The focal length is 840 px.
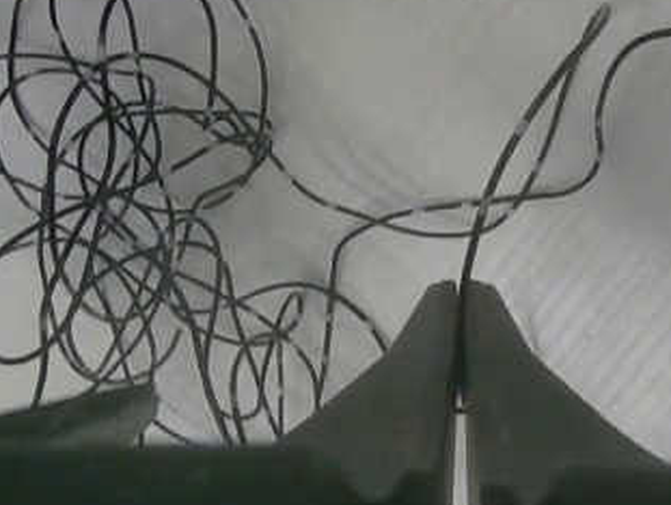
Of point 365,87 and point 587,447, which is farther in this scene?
point 365,87

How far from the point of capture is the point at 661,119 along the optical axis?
0.192m

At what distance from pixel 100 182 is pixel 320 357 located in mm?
84

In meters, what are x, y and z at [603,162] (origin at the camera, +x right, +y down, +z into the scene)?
(0.066, -0.023, 0.200)

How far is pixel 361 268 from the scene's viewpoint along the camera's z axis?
0.770 feet

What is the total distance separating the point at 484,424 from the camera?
0.086 metres

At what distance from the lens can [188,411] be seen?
0.271 m

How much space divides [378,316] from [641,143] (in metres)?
0.086

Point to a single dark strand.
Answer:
[516, 156]

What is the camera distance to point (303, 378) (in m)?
0.251

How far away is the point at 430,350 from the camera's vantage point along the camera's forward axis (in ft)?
0.361

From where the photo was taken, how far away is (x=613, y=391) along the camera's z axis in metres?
0.214

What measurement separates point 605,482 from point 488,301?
0.340ft

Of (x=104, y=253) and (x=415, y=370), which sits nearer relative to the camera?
(x=415, y=370)

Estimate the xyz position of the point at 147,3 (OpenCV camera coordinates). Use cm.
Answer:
(-5.1, -7.0, 24.1)

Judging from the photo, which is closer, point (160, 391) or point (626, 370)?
point (626, 370)

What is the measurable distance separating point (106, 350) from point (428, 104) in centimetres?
13.2

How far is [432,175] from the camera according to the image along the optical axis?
21.9 cm
